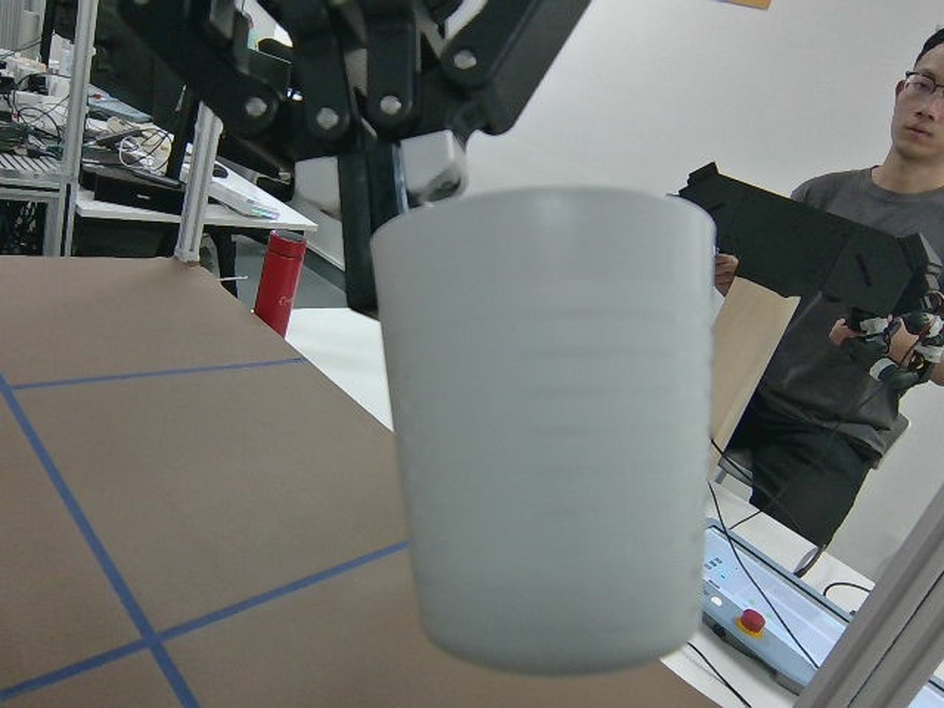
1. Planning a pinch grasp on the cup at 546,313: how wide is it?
2.5 in
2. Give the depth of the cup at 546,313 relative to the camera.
4.6 in
